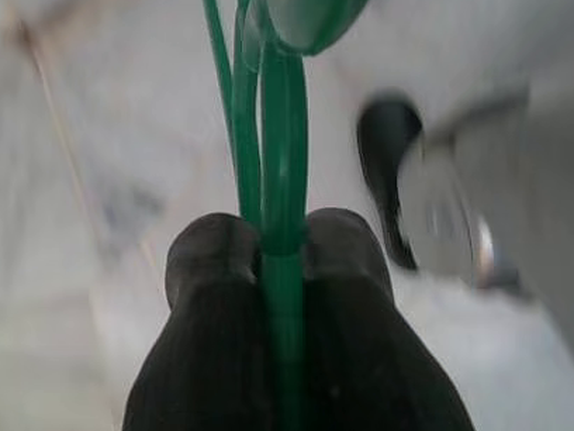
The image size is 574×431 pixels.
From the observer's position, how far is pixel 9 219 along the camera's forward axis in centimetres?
63.9

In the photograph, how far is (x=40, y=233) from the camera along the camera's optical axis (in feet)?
2.099

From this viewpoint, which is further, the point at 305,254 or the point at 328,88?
the point at 328,88

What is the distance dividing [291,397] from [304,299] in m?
0.015

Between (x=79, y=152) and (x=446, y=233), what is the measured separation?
0.444m

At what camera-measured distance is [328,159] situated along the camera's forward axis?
633mm

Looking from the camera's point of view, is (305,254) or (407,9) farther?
(407,9)

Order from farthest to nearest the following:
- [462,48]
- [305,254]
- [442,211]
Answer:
[462,48]
[442,211]
[305,254]

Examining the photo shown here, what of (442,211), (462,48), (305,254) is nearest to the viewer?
(305,254)

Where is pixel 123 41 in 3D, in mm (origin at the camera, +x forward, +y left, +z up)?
(617, 183, 194)

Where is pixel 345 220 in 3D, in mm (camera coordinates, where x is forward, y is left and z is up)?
(95, -9, -1)

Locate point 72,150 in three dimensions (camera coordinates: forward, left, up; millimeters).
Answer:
(630, 248, 75)

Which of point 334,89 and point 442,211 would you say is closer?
point 442,211

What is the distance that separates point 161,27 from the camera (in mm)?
623

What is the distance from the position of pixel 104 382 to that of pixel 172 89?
0.354 metres

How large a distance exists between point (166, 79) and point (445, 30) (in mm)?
299

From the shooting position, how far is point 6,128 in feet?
2.063

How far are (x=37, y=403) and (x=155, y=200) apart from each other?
294 millimetres

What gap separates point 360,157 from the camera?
62.2 cm

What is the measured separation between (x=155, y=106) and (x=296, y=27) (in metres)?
0.571

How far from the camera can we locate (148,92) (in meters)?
0.620

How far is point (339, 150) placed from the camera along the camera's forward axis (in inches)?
24.84

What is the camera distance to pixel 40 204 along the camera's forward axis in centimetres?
63.7
